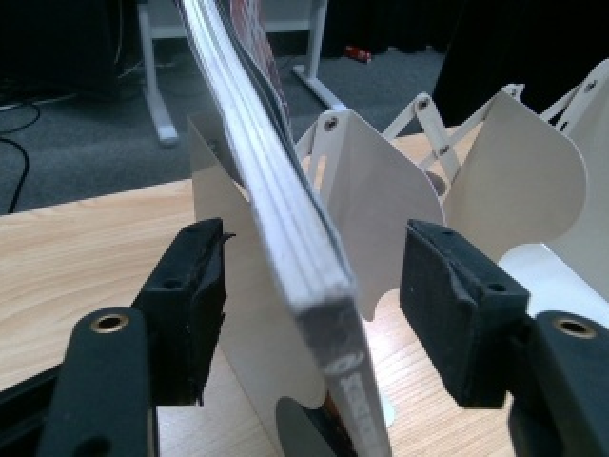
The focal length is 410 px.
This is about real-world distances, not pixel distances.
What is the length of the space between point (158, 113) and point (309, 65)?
79.7cm

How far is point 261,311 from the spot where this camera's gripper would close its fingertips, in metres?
0.082

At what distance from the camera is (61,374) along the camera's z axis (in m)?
0.053

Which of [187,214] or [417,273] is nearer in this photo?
[417,273]

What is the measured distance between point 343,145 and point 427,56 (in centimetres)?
257.6

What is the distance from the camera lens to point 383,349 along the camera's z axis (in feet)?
1.042

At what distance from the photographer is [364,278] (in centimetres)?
29.0

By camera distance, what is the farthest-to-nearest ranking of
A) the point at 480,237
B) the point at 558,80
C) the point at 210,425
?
the point at 558,80 → the point at 480,237 → the point at 210,425

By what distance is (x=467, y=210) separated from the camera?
0.366m

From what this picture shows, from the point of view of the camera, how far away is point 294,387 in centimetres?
17.7

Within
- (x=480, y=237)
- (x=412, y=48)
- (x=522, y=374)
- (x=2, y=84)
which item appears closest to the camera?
(x=522, y=374)

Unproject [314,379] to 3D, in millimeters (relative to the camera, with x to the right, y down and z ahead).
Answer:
(4, 56, 152)

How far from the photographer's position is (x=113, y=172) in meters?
1.385

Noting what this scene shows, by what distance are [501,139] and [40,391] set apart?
0.329 m

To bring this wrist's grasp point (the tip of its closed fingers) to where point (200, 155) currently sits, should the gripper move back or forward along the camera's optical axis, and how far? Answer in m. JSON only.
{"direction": "forward", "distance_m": 0.082}

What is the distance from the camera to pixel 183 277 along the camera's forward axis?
0.239 feet

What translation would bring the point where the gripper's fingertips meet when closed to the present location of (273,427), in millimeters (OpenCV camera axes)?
(-20, 111, 132)

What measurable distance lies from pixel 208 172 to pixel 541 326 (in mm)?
157

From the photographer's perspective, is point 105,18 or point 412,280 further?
point 105,18

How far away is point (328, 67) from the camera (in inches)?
89.06

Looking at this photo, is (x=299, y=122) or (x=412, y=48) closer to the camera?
(x=299, y=122)

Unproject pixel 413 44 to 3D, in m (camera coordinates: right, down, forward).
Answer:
(0.643, -1.089, 2.494)

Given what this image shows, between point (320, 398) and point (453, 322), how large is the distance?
88mm

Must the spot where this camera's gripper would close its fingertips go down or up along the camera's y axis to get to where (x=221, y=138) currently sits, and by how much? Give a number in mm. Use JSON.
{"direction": "up", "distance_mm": 54}

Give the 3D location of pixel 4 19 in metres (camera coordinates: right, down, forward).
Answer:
(-1.068, -0.744, 1.387)

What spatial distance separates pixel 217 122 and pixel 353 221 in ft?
0.388

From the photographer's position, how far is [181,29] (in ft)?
5.340
